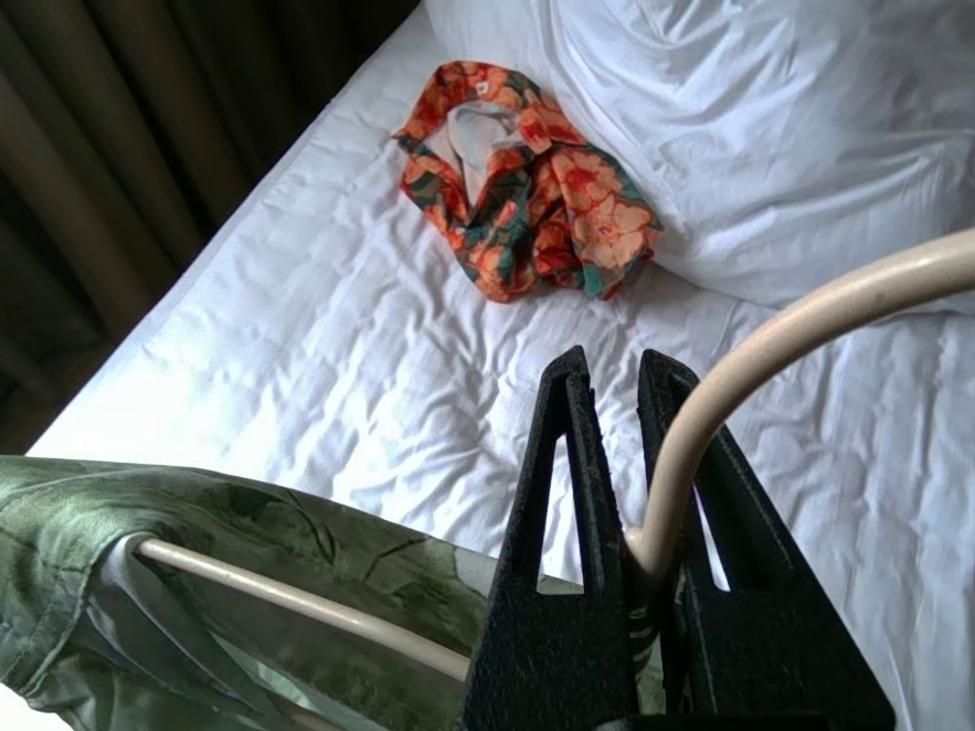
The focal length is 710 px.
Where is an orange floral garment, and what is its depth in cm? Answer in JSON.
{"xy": [528, 182], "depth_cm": 87.6}
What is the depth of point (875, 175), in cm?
79.4
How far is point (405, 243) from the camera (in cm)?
96.2
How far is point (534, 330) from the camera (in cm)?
90.5
